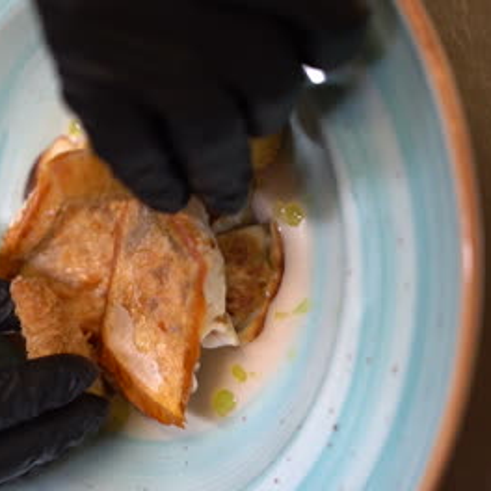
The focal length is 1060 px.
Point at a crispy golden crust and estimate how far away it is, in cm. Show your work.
Position in the image: (157, 311)
Opposite edges: (153, 415), (159, 214)
Span in pixels = √((159 − 153)² + (415 − 214)²) = 201 px
Physical span ≈ 7.5 cm
Depth = focal length × physical span ÷ span in pixels = 1060 × 7.5 ÷ 201 = 39.6 cm
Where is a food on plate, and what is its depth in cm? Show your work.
Position in the image: (131, 278)
Opposite edges: (12, 225), (253, 337)
Span in pixels = √((253 − 12)² + (337 − 225)²) = 266 px
Physical span ≈ 10.1 cm
Depth = focal length × physical span ÷ span in pixels = 1060 × 10.1 ÷ 266 = 40.2 cm
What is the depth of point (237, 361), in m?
0.410
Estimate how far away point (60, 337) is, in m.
0.405
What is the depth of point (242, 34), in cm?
30.0
